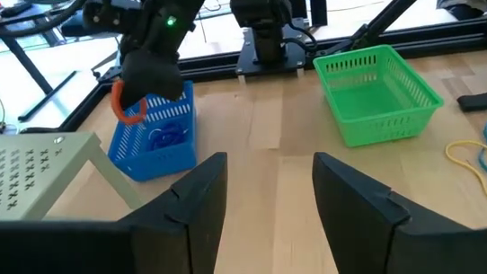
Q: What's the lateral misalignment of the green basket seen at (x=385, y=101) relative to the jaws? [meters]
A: Close to 0.196 m to the right.
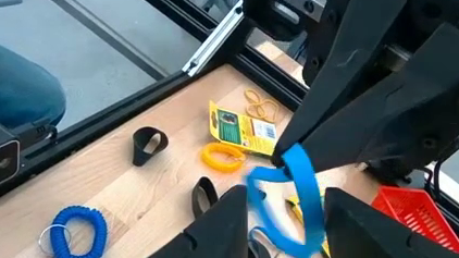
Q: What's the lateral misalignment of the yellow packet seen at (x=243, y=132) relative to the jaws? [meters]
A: Close to 0.031 m to the left.
